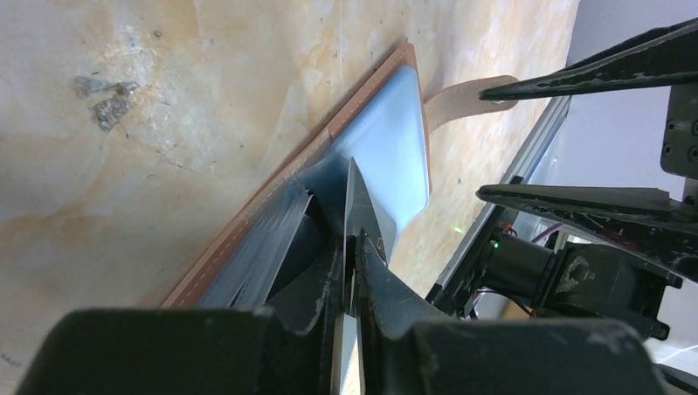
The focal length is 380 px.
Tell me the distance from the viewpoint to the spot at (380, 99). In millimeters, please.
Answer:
It's about 147 millimeters away.
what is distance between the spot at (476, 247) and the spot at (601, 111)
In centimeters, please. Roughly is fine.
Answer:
35 centimeters
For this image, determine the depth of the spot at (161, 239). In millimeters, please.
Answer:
I'd say 102 millimeters.
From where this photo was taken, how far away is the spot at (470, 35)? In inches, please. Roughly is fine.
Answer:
Around 8 inches.
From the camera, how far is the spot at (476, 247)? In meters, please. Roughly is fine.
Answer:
The depth is 0.37 meters.
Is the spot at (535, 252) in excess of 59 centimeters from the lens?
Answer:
No
